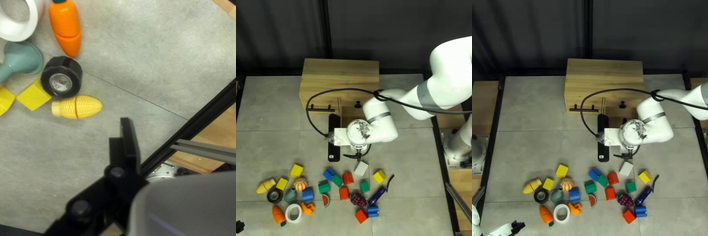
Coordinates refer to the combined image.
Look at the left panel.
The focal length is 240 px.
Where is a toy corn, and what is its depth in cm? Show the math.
Location: (77, 107)
Opposite edges: (51, 110), (102, 104)
Span in pixels = √((102 − 51)² + (110 − 104)²) = 51 px
Physical span ≈ 8.0 cm
Distance = focal length × physical span ÷ span in pixels = 240 × 8.0 ÷ 51 = 37.6 cm
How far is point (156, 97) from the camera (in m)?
0.386
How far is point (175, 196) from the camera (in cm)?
7.5
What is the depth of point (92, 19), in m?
0.303
